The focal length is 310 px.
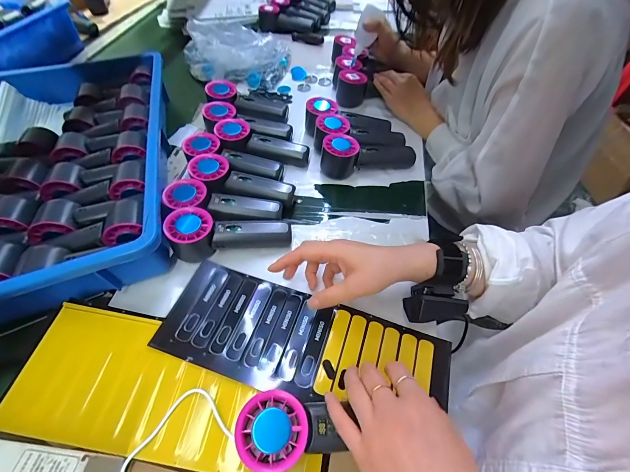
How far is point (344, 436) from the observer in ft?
0.78

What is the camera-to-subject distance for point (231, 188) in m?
0.48

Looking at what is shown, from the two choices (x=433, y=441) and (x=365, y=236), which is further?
(x=365, y=236)

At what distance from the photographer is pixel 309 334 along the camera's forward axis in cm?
34.2

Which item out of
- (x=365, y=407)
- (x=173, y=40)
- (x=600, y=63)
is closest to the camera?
(x=365, y=407)

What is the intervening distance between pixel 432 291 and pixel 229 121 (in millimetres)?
428

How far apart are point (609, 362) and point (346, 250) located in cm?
21.0

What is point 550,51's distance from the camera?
1.192 ft

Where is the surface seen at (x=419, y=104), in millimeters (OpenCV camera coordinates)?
(198, -250, 583)

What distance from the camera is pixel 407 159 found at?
0.52 meters

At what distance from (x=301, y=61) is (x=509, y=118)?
2.054 feet

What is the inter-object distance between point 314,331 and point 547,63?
0.43 metres

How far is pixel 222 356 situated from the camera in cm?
32.0

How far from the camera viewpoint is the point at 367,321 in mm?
353

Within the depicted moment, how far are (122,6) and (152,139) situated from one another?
100.0cm

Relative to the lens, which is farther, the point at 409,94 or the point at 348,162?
the point at 409,94

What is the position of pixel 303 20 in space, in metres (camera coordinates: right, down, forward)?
(-0.031, -0.585, 0.836)

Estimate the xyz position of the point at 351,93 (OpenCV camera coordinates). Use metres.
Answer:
(0.072, -0.282, 0.610)

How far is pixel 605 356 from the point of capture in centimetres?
20.1

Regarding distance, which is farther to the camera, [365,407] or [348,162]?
[348,162]

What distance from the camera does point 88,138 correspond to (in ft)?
1.70

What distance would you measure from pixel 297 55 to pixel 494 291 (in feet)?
2.60

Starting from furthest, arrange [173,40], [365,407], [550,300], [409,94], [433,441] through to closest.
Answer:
1. [173,40]
2. [409,94]
3. [550,300]
4. [365,407]
5. [433,441]
